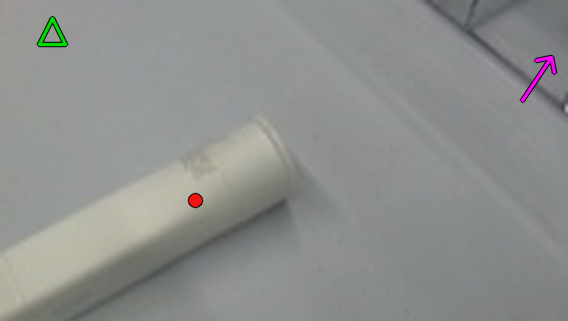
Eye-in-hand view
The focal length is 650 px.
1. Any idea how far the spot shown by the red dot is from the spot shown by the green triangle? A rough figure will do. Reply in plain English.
As the crow flies, the spot shown by the red dot to the spot shown by the green triangle is 11 cm.
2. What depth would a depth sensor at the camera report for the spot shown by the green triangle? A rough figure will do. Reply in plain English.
The distance from the camera to the spot shown by the green triangle comes out to 23 cm.
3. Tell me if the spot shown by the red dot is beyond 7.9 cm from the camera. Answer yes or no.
yes
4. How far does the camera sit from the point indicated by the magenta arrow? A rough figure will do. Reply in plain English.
The z-distance from the camera to the point indicated by the magenta arrow is 22 cm.
